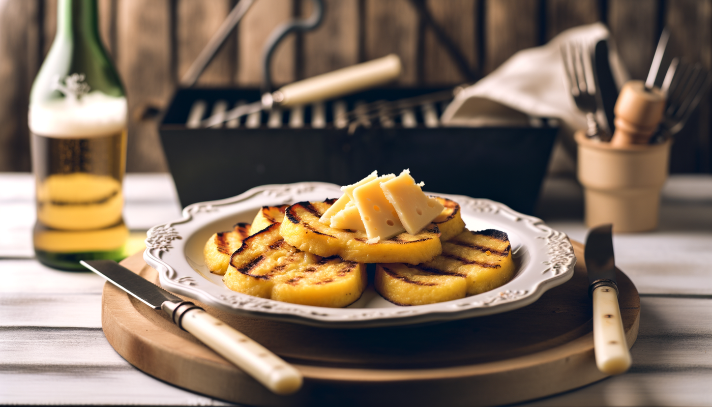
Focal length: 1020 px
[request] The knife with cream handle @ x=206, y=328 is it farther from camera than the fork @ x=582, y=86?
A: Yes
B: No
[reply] B
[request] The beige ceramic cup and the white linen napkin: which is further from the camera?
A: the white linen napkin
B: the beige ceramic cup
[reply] A
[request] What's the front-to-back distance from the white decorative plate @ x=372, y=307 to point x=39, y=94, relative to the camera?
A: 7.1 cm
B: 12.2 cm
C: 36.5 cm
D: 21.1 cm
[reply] B
